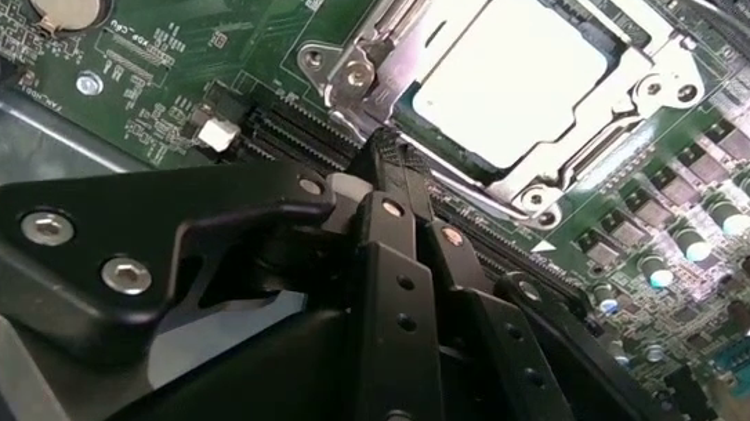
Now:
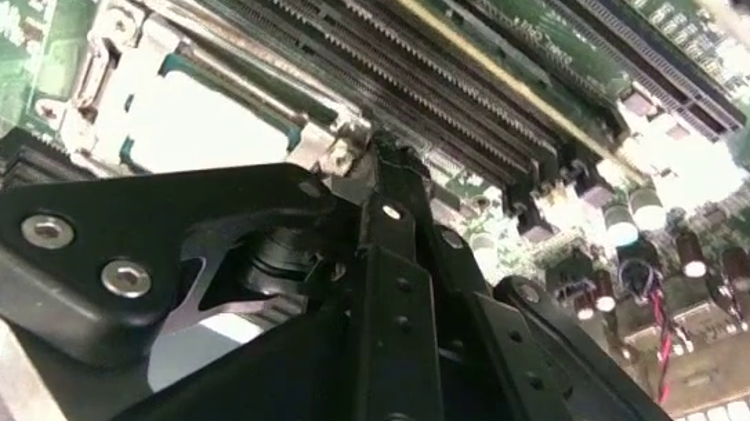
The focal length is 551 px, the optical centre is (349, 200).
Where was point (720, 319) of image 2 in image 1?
out of view
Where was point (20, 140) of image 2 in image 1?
[259, 100]
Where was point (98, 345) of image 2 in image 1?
on the gripper
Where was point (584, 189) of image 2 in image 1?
out of view
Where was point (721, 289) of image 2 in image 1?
out of view
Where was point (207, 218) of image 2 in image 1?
on the gripper
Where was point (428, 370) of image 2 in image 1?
on the gripper
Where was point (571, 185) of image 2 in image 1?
out of view
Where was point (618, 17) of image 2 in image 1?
out of view
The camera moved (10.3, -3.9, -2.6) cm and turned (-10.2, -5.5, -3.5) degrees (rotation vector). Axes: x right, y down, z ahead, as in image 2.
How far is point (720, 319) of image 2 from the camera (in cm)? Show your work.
Same point in image 1: out of view, so can't triangulate
Depth ≈ 16.6 cm
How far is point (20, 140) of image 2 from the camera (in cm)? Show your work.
Same point in image 1: (259, 100)
Lens distortion: small
Corrected for the turn = (259, 100) rotated by (10.2, 5.5, 3.5) degrees = (319, -8)
Parallax in x = 319 - 20 = 299 px
Pixels from centre = 319 - 349 = -30 px
Depth = (focal length · move right - pixels from centre · move ahead) / parallax = (551 · 10.3 - (-30) · (-2.6)) / 299 = (5675.3 - 78) / 299 = 5597.3 / 299 = 18.7 cm
